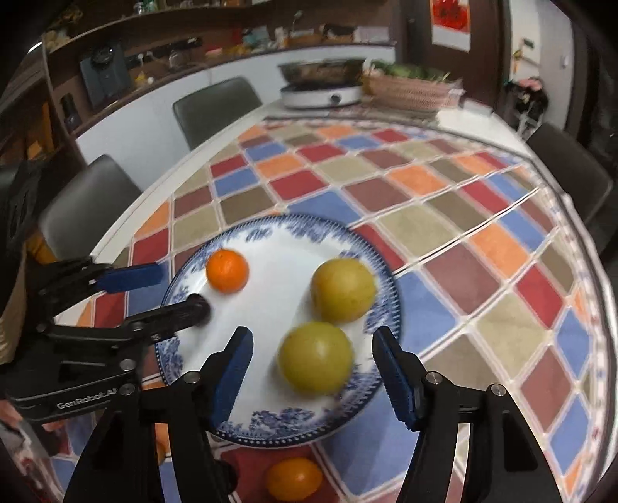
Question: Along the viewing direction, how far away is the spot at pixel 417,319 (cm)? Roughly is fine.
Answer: roughly 18 centimeters

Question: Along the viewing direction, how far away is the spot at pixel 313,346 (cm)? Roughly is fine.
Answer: roughly 13 centimeters

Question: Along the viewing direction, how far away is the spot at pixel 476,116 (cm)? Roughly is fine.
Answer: roughly 54 centimeters

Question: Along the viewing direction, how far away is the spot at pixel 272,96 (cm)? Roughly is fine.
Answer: roughly 138 centimeters

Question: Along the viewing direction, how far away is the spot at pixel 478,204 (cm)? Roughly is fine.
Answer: roughly 26 centimeters

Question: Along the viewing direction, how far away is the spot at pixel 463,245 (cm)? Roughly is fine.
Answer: roughly 22 centimeters

